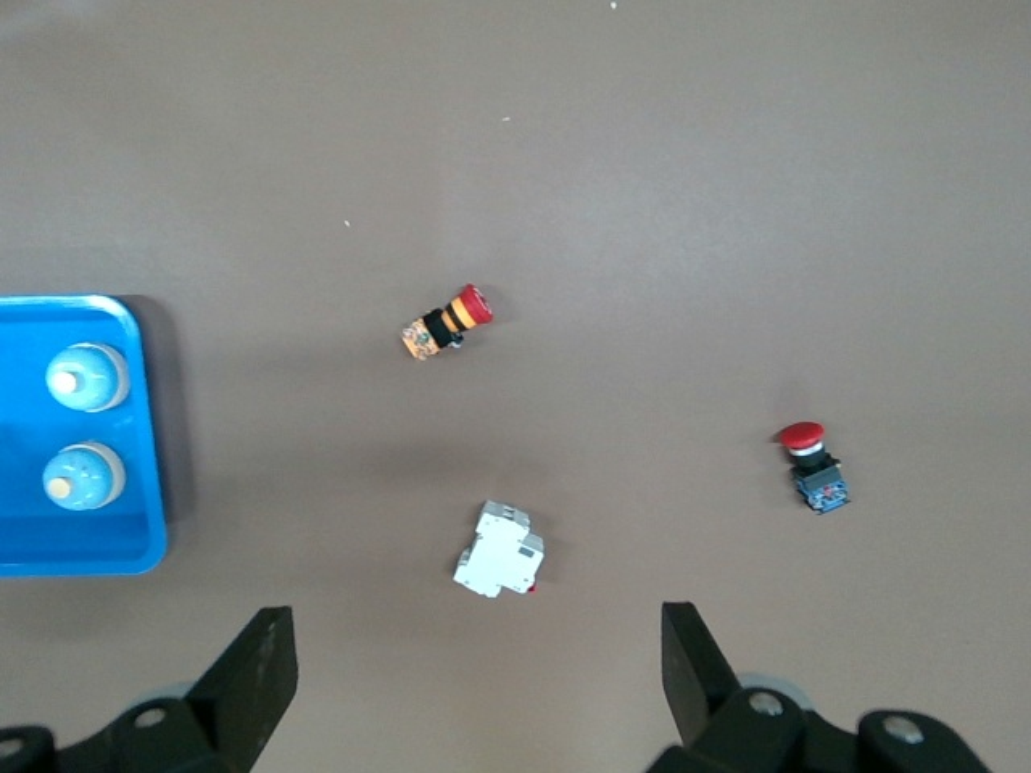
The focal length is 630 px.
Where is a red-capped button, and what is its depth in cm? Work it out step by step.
Location: (799, 435)
Endpoints: (781, 442), (824, 428)
Span in pixels = sqrt((824 - 781)^2 + (442 - 428)^2) = 45 px
Physical span: about 3.8 cm
Depth = focal length * physical span / span in pixels = 630 * 3.8 / 45 = 53.2 cm
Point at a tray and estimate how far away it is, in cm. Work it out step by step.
Location: (49, 540)
Endpoints: (77, 297), (83, 574)
Span in pixels = sqrt((83 - 77)^2 + (574 - 297)^2) = 277 px
Physical span: about 26.1 cm
Depth = focal length * physical span / span in pixels = 630 * 26.1 / 277 = 59.4 cm
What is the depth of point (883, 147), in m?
0.531
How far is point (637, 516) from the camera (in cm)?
59.6
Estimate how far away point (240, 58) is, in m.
0.535
